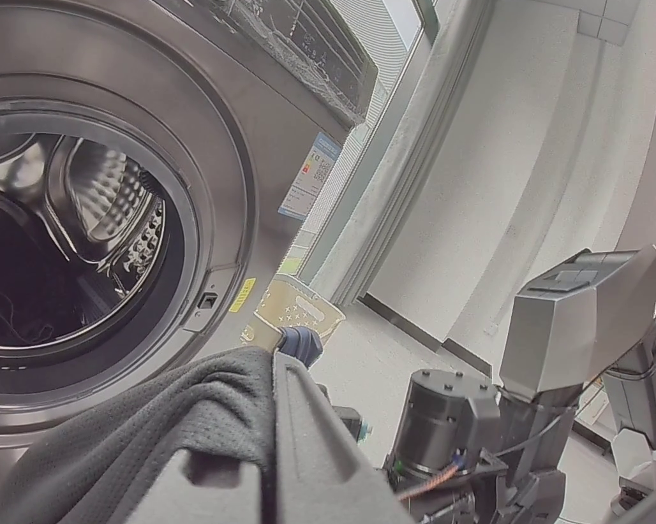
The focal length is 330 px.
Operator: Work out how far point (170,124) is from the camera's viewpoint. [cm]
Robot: Somewhere near 23.4 centimetres.
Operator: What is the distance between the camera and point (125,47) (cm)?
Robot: Depth: 16.8 centimetres.
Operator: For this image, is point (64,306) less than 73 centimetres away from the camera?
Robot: yes
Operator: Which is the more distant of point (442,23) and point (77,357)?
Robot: Point (442,23) lies farther out.
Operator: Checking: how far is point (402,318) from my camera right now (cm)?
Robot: The camera is 255.3 centimetres from point (402,318).
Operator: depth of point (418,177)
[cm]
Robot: The camera is 227.6 centimetres from point (418,177).
